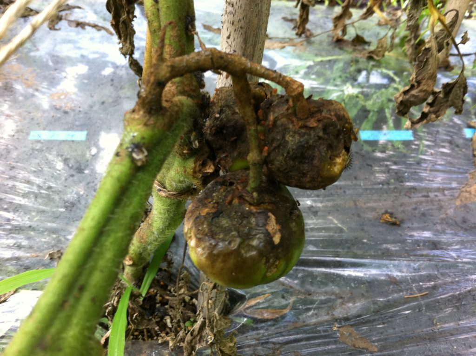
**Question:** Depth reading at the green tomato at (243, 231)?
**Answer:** Roughly 19.5 centimetres.

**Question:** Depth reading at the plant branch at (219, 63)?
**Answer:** Roughly 17.1 centimetres.

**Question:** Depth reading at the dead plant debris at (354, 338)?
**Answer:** Roughly 35.1 centimetres.

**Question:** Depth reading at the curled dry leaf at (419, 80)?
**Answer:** Roughly 28.4 centimetres.

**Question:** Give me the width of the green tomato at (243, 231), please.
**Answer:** Roughly 5.3 centimetres.

